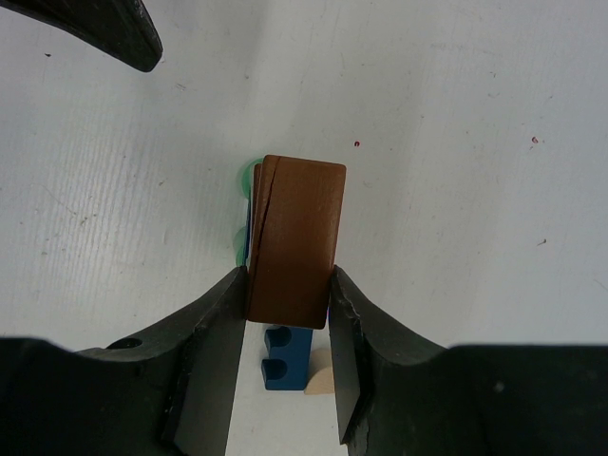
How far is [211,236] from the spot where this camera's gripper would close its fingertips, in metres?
0.137

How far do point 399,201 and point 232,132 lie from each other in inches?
5.51

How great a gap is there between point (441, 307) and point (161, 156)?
25.6 cm

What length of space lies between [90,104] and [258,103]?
0.362 feet

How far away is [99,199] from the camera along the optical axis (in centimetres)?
25.1

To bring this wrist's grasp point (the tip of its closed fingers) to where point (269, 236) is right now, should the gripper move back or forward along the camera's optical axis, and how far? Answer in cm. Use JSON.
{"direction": "back", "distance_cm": 2.0}

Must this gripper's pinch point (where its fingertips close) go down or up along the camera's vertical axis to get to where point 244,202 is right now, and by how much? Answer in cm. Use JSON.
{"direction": "up", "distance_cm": 3.9}

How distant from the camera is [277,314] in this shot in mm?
133

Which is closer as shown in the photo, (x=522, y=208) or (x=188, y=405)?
(x=188, y=405)

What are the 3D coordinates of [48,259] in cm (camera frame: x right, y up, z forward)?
(-17.3, -1.8, 24.9)

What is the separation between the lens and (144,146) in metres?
0.252

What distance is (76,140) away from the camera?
0.795 ft

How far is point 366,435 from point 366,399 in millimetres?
18

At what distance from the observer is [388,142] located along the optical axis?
289mm

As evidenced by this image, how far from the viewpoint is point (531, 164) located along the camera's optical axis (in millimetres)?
320

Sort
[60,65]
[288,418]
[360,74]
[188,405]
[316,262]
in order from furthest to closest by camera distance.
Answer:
[288,418], [360,74], [60,65], [316,262], [188,405]

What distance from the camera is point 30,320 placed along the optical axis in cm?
25.3

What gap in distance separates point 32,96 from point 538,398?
297 mm

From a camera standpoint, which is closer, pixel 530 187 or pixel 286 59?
pixel 286 59

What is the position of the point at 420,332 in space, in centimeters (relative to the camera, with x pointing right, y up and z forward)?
(10.0, -8.5, 32.1)

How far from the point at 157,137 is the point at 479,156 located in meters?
0.252

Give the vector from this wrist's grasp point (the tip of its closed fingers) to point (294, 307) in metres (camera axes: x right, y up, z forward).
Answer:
(0.003, -0.010, -0.017)

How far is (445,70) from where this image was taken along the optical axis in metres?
0.291

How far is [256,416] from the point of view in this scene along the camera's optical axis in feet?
0.983

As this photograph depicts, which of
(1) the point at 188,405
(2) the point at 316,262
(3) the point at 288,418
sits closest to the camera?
(1) the point at 188,405

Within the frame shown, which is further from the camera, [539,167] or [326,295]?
[539,167]

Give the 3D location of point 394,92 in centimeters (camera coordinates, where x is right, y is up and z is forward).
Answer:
(6.9, 10.8, 28.5)
